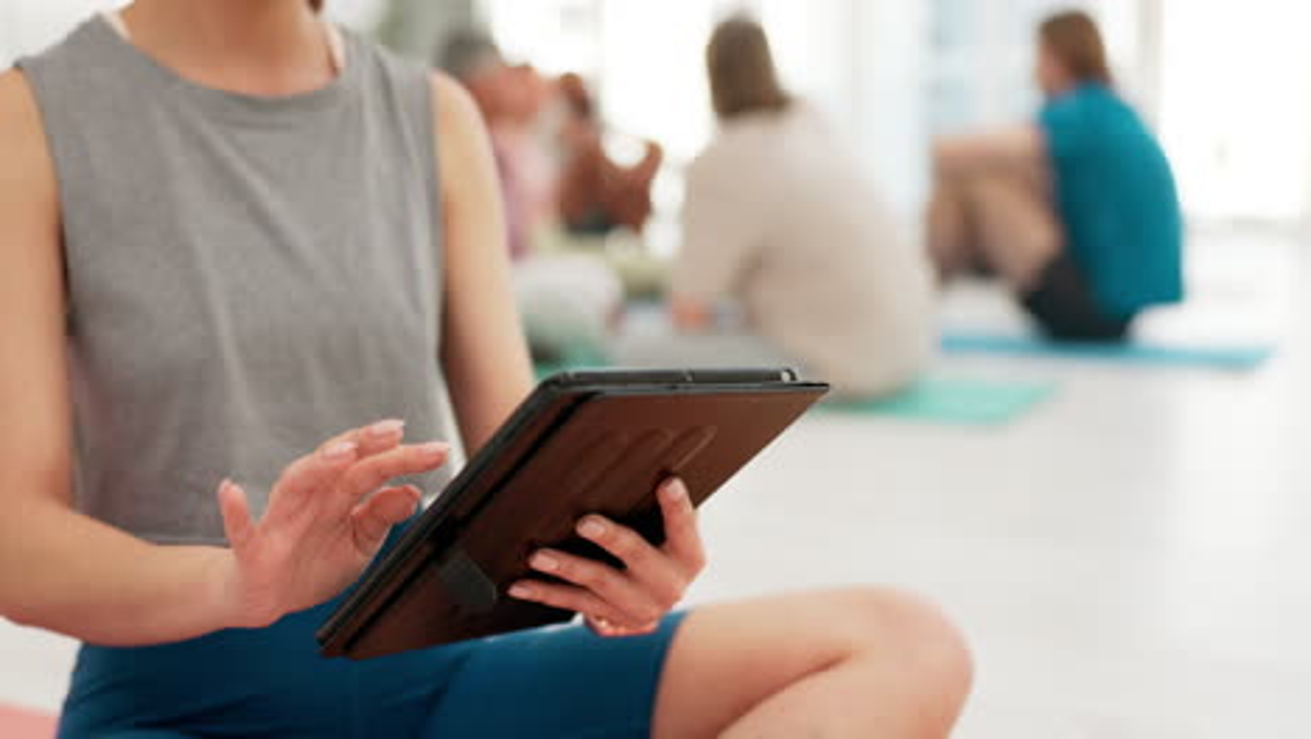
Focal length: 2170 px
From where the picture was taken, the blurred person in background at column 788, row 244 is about 447 centimeters away.
